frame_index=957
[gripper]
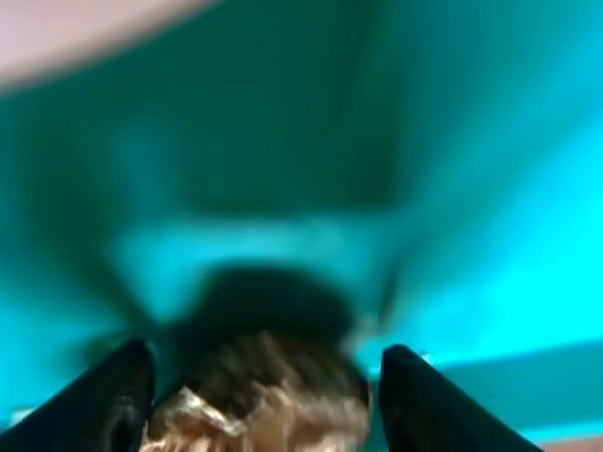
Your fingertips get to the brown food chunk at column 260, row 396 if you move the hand 0.1 cm left, 0.0 cm down and 0.9 cm back.
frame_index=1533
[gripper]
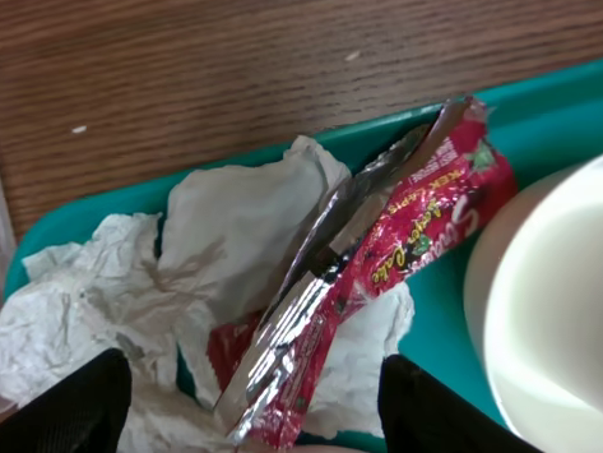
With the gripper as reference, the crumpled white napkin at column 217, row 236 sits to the left.
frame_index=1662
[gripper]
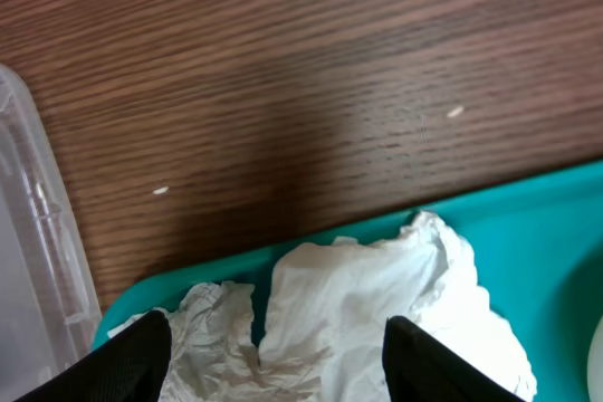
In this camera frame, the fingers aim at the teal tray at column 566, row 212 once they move up.
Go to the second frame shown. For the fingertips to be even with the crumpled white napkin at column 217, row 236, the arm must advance 6.3 cm.
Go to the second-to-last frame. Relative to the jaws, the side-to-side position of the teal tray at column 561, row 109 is 11.8 cm right.
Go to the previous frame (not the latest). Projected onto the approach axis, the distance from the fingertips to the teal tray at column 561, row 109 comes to 9.2 cm.
